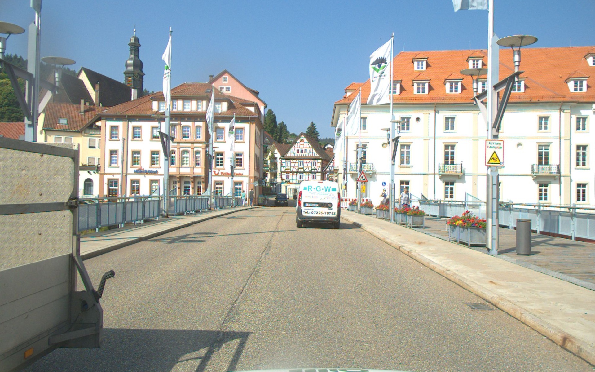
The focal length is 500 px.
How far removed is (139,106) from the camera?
212 ft

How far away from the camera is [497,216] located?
71.1 feet

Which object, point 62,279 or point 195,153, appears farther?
point 195,153

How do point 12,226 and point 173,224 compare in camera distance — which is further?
point 173,224

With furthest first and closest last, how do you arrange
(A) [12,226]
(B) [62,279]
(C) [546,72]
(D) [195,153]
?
(D) [195,153] > (C) [546,72] > (A) [12,226] > (B) [62,279]

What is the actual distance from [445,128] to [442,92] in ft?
23.1

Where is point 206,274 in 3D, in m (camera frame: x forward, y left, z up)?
(8.31, 1.59, -1.45)

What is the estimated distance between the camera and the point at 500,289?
712 centimetres

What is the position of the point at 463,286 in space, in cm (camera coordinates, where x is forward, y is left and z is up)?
(789, -254, -155)

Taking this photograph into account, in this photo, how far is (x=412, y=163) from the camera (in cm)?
5171

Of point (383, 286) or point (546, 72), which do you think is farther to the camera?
point (546, 72)

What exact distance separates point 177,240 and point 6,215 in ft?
33.1

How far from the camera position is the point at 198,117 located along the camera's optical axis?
62.0 meters

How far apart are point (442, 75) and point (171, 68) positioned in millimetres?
38291

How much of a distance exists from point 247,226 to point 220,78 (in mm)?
55974

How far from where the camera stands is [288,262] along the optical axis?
9911 mm

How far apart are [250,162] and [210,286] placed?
5555 centimetres

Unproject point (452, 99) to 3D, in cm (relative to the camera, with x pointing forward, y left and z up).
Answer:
(5138, -1540, 821)

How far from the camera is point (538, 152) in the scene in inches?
2145

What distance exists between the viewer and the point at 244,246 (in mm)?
12213

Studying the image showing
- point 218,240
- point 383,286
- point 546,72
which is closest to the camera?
point 383,286

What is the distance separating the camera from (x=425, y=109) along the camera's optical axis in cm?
5165

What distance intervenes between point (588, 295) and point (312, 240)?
27.3 ft
